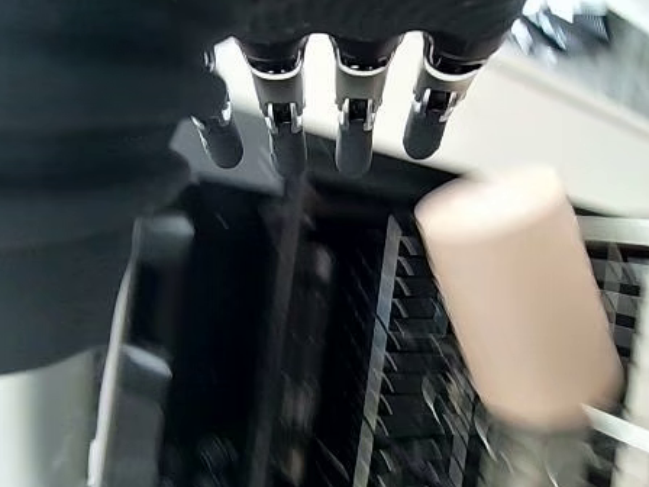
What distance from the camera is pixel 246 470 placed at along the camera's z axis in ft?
1.075

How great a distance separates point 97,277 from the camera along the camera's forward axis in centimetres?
6.1

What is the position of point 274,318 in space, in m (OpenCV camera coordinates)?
(-0.035, 0.052, 0.322)

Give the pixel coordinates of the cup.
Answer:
(513, 294)

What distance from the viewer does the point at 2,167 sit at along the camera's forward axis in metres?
0.048

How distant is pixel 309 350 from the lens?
1.149 feet

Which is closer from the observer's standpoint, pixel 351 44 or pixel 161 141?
pixel 161 141

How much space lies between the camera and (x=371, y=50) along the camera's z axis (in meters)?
0.111

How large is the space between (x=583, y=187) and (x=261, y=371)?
0.367 metres

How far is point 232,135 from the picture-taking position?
158 mm

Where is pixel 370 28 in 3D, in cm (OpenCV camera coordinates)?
(0.8, -3.8, 8.1)

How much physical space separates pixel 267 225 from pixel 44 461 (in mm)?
244

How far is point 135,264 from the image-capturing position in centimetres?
24.9

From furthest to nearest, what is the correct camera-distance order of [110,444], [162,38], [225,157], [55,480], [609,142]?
[609,142] > [110,444] > [225,157] > [55,480] > [162,38]

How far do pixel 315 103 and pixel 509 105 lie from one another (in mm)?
197

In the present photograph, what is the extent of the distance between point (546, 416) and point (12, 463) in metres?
0.272

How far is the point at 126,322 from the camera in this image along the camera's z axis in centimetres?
25.1

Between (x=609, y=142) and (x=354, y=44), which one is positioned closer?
(x=354, y=44)
